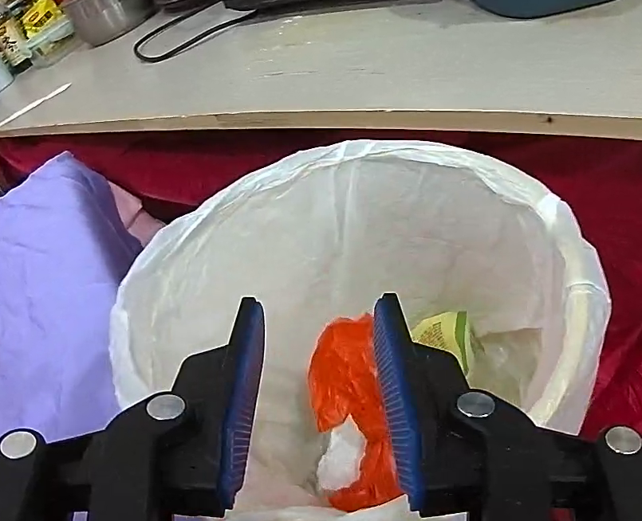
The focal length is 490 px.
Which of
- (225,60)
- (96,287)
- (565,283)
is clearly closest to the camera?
(565,283)

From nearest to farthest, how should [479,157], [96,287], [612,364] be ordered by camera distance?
[479,157]
[96,287]
[612,364]

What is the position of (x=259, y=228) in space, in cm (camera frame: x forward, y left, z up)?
(34.0, 4.2, 2.2)

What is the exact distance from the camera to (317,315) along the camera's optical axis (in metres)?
0.402

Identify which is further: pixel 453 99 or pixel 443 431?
pixel 453 99

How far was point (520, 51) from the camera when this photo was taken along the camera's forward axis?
33.6cm

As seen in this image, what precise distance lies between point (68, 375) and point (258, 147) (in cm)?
33.5

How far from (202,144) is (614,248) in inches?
19.40

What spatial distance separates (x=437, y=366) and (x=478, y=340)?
281 mm

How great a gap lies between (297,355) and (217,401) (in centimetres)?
29.7

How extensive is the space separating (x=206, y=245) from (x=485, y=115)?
7.89 inches

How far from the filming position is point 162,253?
0.289m

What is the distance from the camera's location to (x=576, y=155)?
39.1 cm

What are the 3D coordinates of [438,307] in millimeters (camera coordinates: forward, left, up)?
(391, -94, -40)

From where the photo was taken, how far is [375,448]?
11.40 inches

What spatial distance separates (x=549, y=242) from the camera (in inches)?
9.29

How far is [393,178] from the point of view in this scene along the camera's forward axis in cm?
32.9

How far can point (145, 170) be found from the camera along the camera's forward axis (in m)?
0.642

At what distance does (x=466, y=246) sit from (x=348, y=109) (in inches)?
5.16

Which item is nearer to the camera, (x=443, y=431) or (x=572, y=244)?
(x=443, y=431)

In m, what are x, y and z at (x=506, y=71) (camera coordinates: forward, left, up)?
(0.323, -0.136, 0.134)

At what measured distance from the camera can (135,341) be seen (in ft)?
0.817

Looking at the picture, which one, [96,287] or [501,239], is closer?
[501,239]
